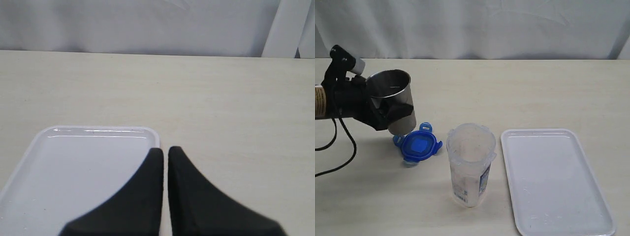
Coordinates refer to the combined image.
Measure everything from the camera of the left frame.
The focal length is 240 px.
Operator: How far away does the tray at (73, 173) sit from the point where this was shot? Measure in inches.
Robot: 14.1 in
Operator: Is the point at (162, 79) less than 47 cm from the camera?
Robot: nope
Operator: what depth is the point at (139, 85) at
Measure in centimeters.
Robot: 56.1 cm
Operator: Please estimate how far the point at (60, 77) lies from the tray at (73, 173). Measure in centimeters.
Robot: 30.0 cm
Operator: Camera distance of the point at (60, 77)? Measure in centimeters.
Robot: 58.3 cm
